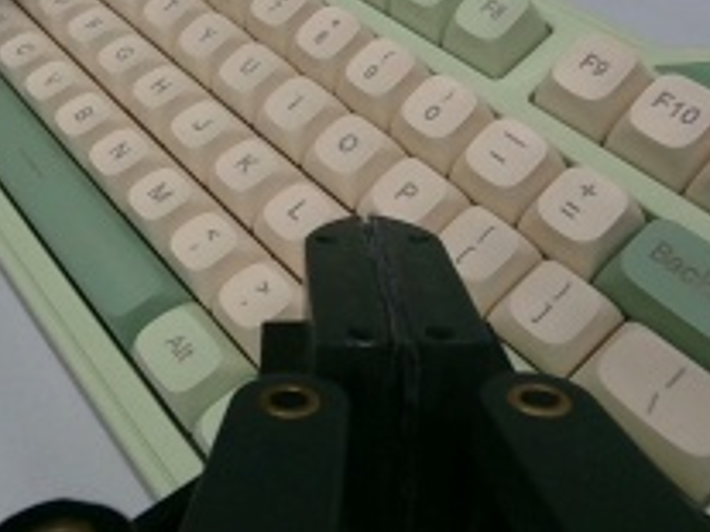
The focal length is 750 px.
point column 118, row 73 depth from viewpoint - 18.7 centimeters
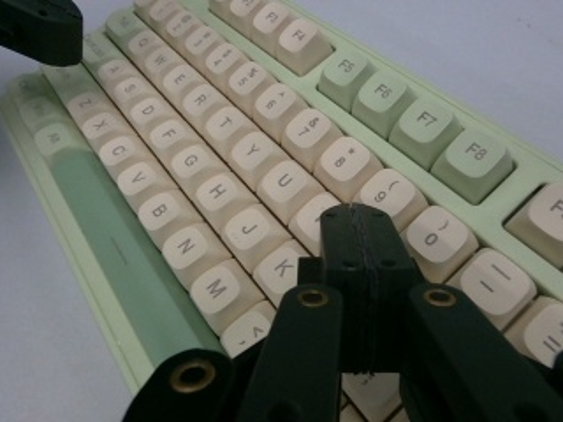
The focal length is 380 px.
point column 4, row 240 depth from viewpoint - 18.5 centimeters
